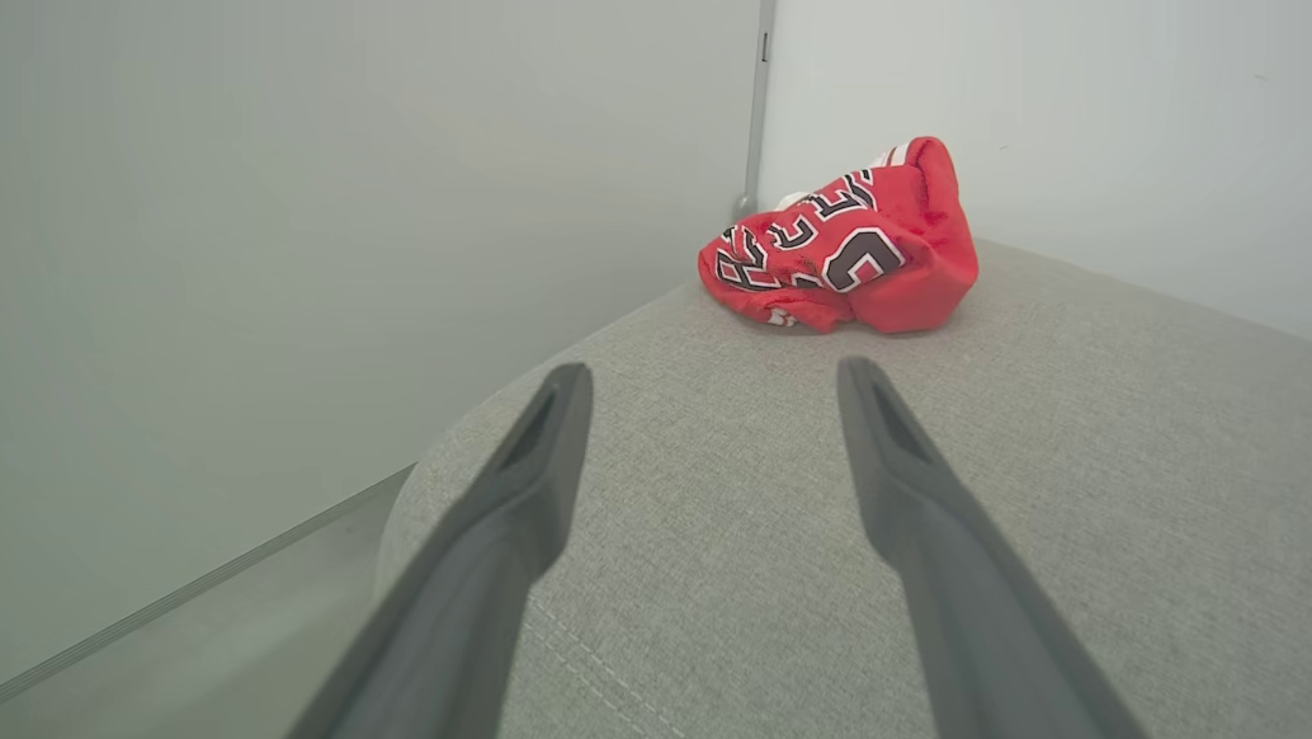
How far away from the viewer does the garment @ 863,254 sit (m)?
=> 0.358 meters, roughly.
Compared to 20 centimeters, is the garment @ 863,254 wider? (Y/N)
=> N
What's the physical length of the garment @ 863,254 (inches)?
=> Maybe 6.0 inches.
